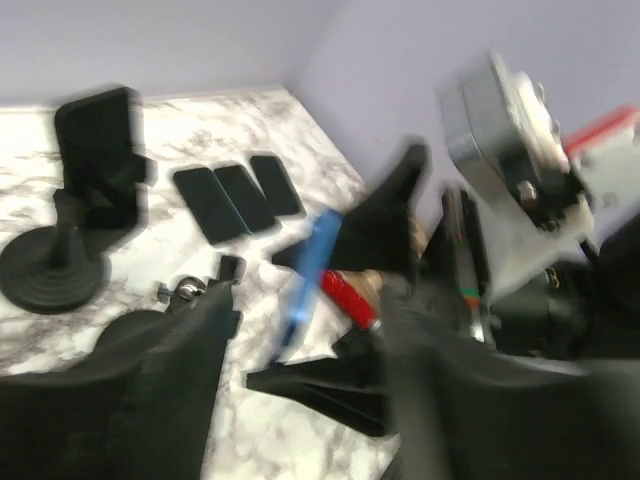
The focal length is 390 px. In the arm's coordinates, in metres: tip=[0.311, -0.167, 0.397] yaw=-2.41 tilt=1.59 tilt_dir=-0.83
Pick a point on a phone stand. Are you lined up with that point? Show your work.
Phone stand: pixel (54, 267)
Where the gripper would land if lowered straight down: (285, 313)
Error right in the picture ≈ -0.130 m
Error up in the picture ≈ 0.189 m
Picture right, in the arm's axes = (cos(yaw), sin(yaw)) = (cos(-2.41), sin(-2.41)) = (-0.744, -0.668)
Picture up, in the arm's axes = (-sin(yaw), cos(yaw)) = (0.668, -0.744)
Move = error right × picture right + error up × picture up = -0.130 × (-0.744, -0.668) + 0.189 × (0.668, -0.744) = (0.223, -0.054) m
Target = tip + move = (0.311, -0.167) + (0.223, -0.054) = (0.534, -0.221) m
Length of the move = √(0.223² + (-0.054)²) = 0.229 m
Lined up (within 0.02 m)? 0.229 ≥ 0.02, so no
